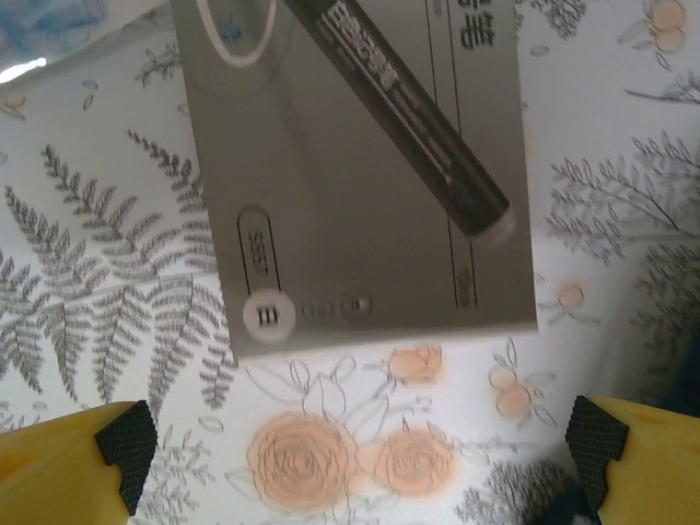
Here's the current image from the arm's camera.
The point at (155, 365) and the point at (347, 319) differ in depth, and the closer of them is the point at (347, 319).
The distance separating the point at (522, 428) and the point at (155, 365) is roughly 134 millimetres.
The point at (663, 22) lies at roughly 134 millimetres from the camera.
The camera sees the point at (665, 85) at a depth of 137 millimetres.
The point at (522, 428) has a depth from the camera of 154 millimetres.
